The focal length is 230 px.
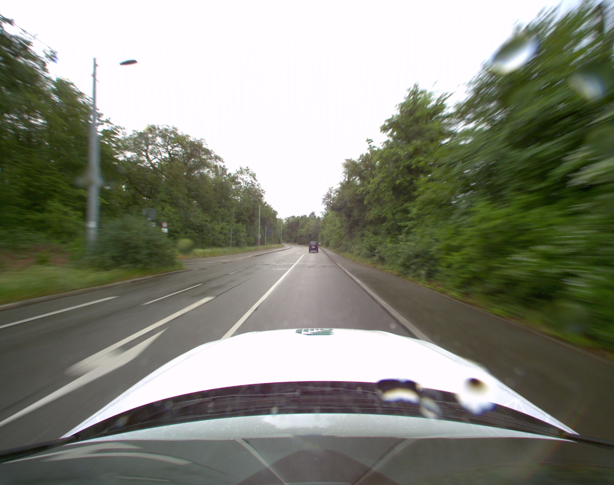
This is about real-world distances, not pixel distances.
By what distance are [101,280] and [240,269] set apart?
6.83m

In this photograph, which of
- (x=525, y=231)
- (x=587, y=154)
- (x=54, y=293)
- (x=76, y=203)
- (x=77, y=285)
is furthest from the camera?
(x=76, y=203)

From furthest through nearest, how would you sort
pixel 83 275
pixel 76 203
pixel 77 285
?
pixel 76 203 > pixel 83 275 > pixel 77 285

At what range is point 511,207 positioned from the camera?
4.61 m

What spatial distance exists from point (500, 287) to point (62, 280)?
12.0m

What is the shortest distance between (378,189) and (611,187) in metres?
12.2

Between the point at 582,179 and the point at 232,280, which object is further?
the point at 232,280

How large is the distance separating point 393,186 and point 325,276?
8159 millimetres

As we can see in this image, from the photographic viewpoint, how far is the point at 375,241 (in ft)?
55.0

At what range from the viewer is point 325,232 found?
6825 centimetres

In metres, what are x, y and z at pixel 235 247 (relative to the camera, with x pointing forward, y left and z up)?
(34.79, 11.44, -0.92)

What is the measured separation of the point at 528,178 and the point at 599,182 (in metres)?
2.61

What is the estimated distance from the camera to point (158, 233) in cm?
1095

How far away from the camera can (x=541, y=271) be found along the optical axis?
12.6 feet

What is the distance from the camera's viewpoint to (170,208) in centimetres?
2420

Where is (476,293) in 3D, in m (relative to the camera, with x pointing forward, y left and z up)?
(5.65, -4.08, -1.26)

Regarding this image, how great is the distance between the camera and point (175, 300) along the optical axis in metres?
6.32

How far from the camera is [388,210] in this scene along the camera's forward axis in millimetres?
14229

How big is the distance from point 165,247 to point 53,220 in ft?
32.6

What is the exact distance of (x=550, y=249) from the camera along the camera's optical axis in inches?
154

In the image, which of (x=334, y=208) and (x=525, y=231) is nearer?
(x=525, y=231)

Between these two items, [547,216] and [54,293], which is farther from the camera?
[54,293]

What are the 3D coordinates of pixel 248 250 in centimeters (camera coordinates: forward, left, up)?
(3647, 992, -155)
